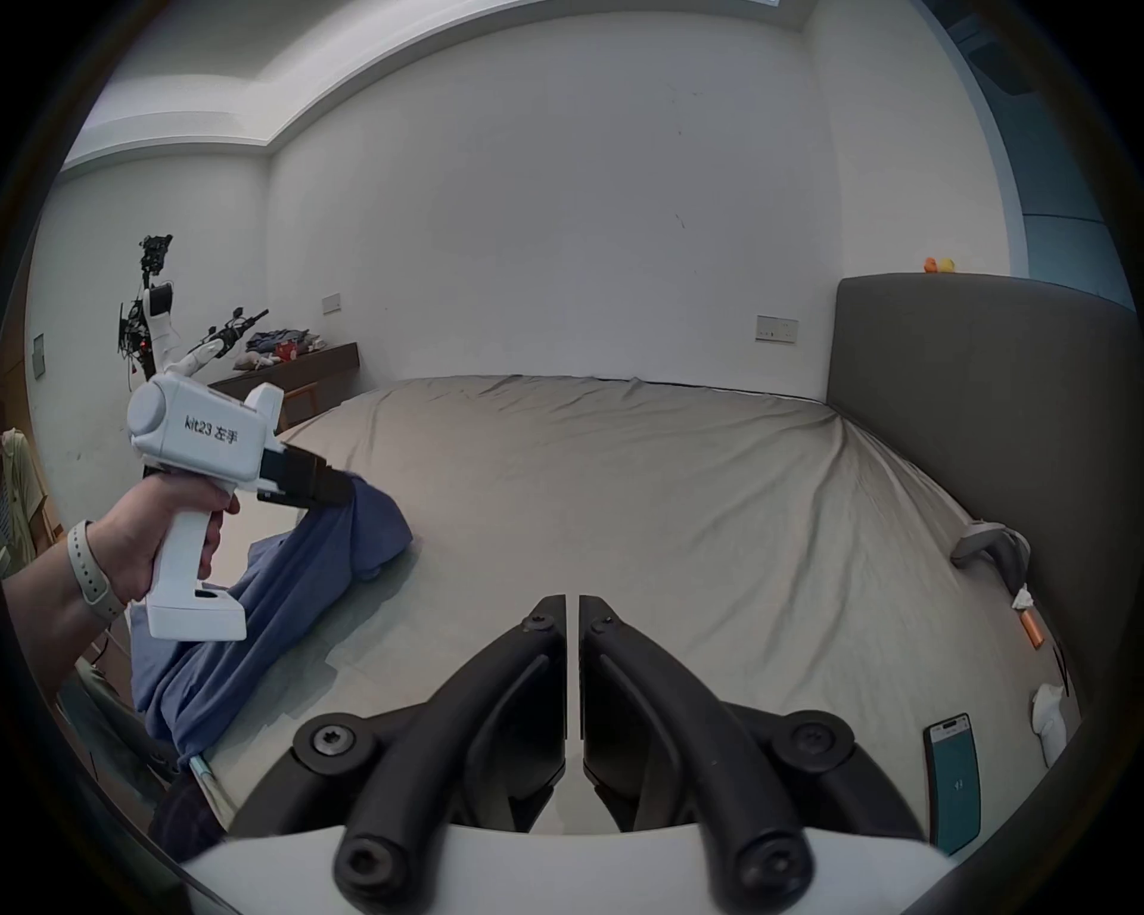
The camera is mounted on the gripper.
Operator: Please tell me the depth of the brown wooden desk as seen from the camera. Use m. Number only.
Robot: 1.364
